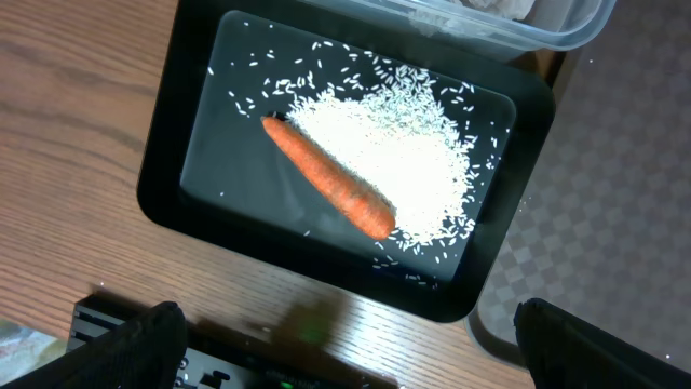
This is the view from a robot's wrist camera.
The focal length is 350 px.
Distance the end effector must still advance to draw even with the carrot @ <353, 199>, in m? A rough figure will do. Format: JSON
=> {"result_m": 0.16}
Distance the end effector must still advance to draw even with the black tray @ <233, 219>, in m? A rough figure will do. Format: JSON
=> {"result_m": 0.19}
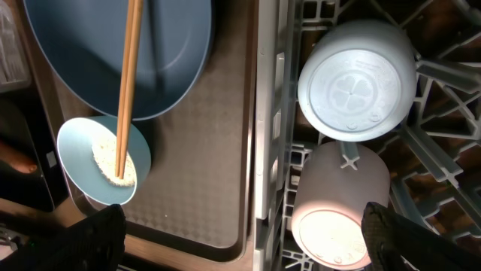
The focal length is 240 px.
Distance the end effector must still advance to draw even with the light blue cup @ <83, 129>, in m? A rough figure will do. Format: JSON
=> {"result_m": 0.20}
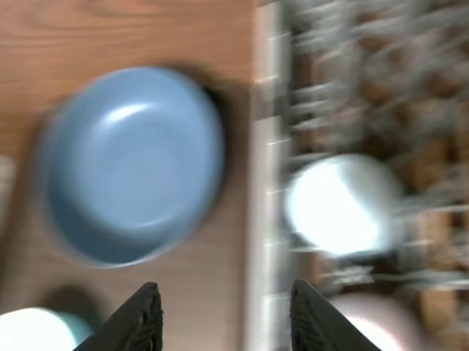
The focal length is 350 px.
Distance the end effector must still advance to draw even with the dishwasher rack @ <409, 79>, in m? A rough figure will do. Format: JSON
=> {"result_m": 0.24}
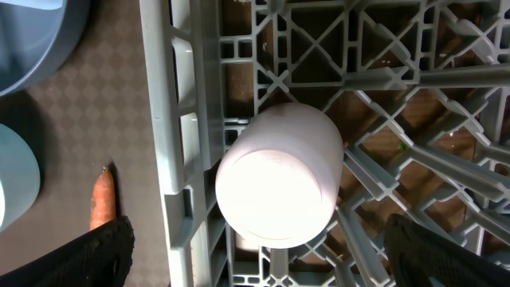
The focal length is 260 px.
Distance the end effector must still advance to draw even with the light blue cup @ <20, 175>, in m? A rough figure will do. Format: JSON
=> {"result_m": 0.11}
